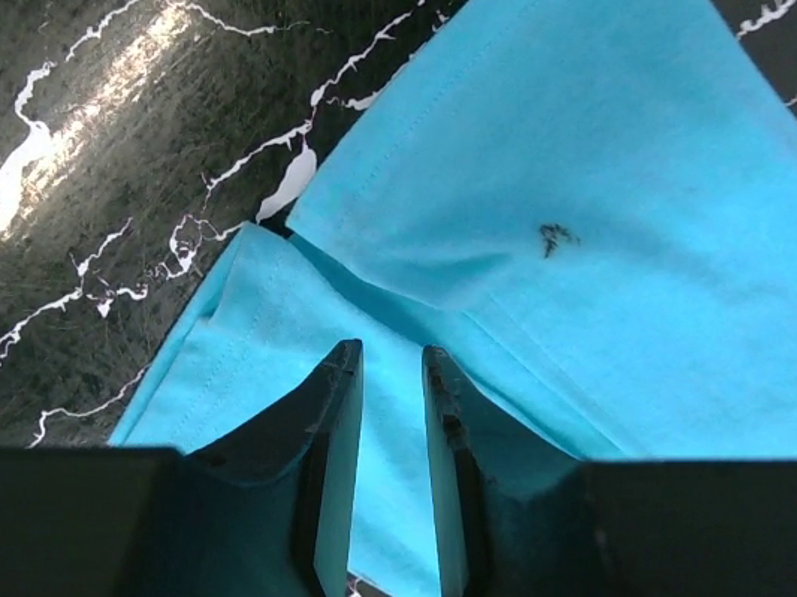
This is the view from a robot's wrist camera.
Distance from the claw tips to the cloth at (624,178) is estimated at 3.5 in.
